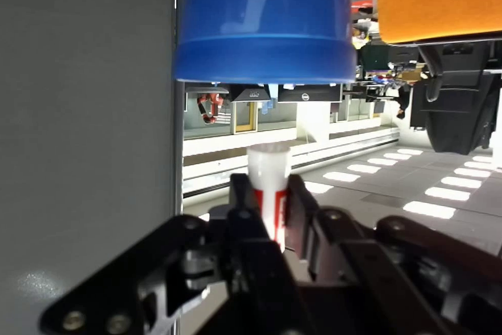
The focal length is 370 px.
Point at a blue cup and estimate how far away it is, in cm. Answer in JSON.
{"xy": [265, 33], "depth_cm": 14.7}
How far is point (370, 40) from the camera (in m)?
3.05
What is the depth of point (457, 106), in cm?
434.0
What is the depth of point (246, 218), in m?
0.12
